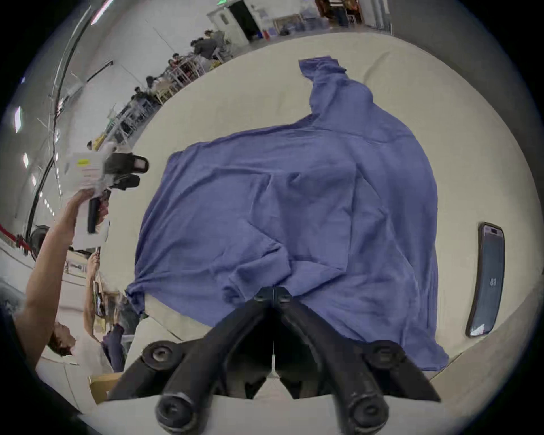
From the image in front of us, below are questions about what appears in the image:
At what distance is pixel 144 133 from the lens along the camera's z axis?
84.9cm
